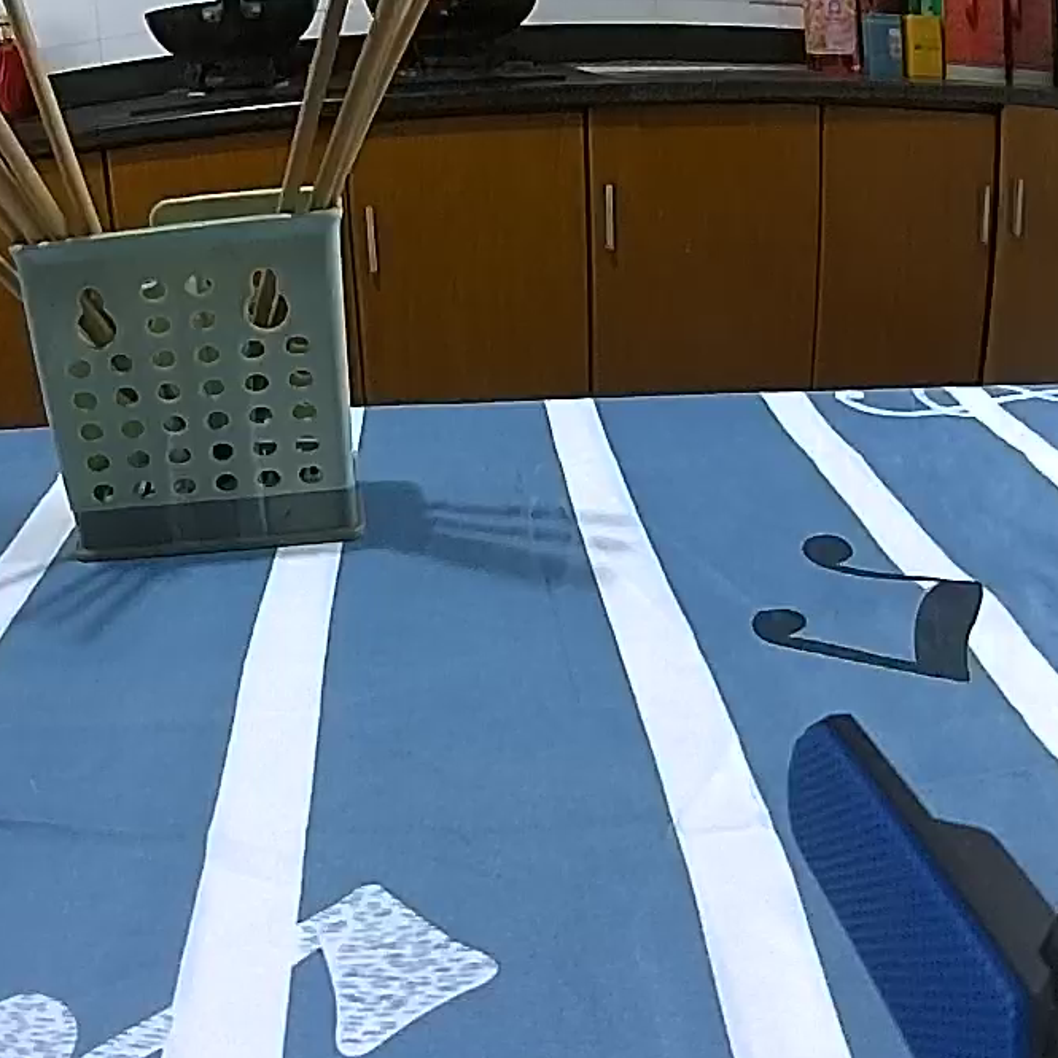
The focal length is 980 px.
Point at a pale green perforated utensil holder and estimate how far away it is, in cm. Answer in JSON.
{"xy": [194, 419], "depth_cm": 40.0}
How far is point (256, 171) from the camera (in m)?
1.470
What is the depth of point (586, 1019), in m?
0.199
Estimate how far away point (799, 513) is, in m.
0.421
